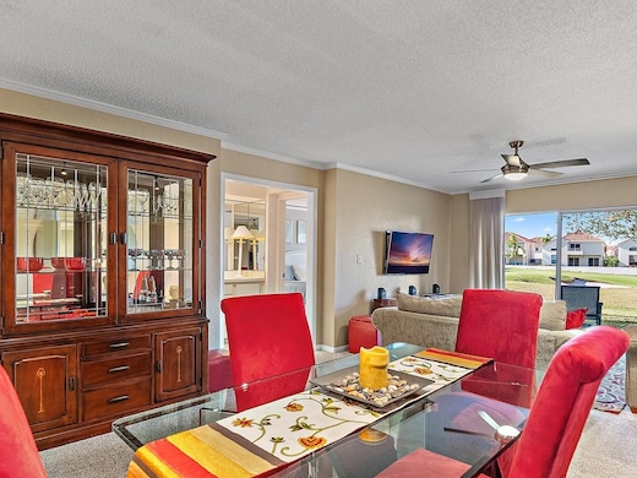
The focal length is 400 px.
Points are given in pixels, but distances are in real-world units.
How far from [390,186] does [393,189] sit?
0.10 m

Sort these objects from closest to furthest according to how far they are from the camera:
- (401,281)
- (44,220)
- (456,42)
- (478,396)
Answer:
(478,396) < (456,42) < (44,220) < (401,281)

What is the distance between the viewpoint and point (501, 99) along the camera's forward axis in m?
3.02

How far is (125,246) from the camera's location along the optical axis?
3037mm

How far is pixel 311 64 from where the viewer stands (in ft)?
8.39

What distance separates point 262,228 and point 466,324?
5064mm

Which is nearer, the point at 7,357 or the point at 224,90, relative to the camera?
the point at 7,357

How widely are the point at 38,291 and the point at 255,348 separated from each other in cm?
165

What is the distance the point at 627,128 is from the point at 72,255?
4826 millimetres

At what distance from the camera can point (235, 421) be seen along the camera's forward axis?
1445 millimetres

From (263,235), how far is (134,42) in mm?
4868

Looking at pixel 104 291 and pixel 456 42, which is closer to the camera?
pixel 456 42

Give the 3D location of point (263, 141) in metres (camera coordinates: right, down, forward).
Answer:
(-0.59, -1.06, 4.40)

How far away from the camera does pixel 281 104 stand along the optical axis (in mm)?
3287

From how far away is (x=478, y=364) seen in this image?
7.20 ft

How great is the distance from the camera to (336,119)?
3.60 meters

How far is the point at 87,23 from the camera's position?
219 cm

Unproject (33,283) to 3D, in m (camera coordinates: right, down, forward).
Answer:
(-1.88, 0.30, 2.72)

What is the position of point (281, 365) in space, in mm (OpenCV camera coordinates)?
(-210, 725, 2266)

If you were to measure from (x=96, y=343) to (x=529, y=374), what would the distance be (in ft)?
9.23

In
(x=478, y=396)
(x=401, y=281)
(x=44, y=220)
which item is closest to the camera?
(x=478, y=396)

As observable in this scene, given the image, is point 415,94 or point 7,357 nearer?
point 7,357

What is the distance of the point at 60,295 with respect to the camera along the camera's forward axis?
2.86 metres
